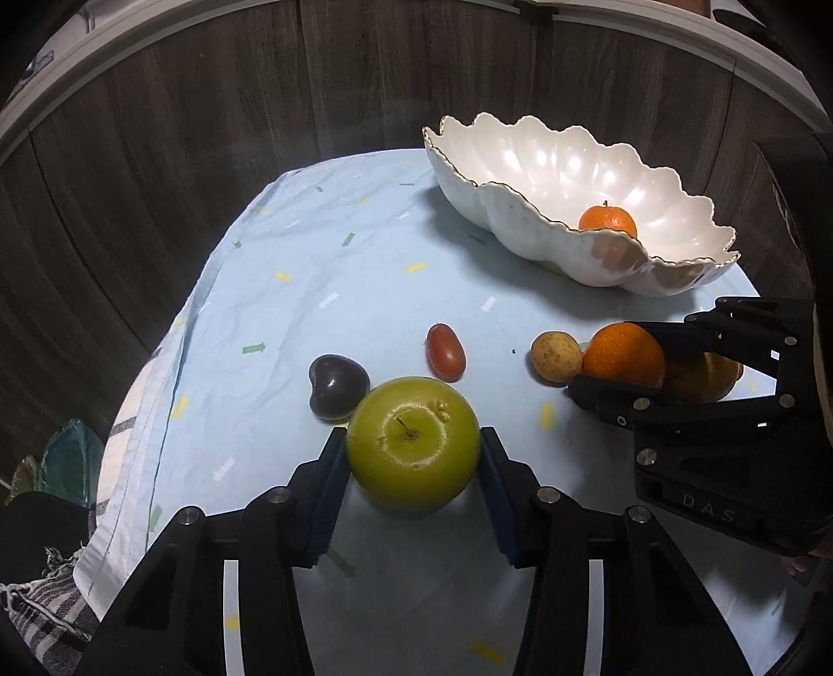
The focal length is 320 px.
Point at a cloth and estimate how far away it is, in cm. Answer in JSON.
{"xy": [351, 254], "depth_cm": 22.0}
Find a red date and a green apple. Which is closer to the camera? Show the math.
Red date: at (443, 350), depth: about 15.3 cm
Green apple: at (415, 432), depth: about 9.8 cm
Comparison: 9.8 < 15.3
Closer to the camera: green apple
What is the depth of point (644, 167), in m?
0.248
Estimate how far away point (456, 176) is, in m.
0.171
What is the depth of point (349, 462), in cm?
10.4
